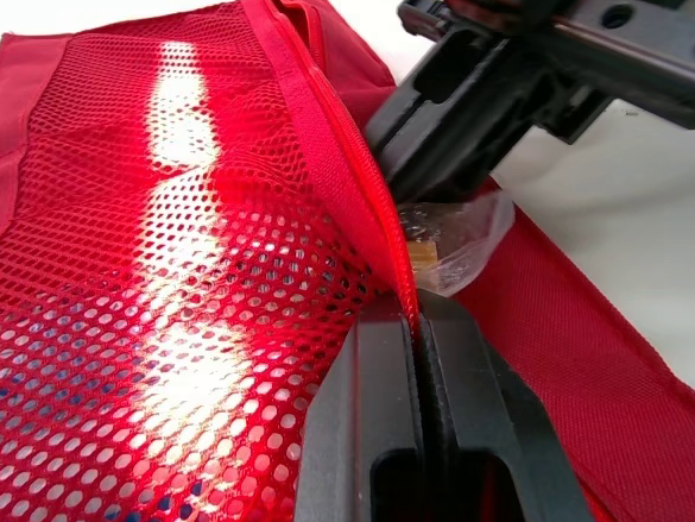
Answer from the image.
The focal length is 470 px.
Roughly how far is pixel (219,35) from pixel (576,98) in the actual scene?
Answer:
0.171 m
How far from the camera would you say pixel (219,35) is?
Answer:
0.221 m
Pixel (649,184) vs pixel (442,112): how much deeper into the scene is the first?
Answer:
0.031 m
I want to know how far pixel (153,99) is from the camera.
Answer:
0.196 m
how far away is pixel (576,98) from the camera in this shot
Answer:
0.118 m
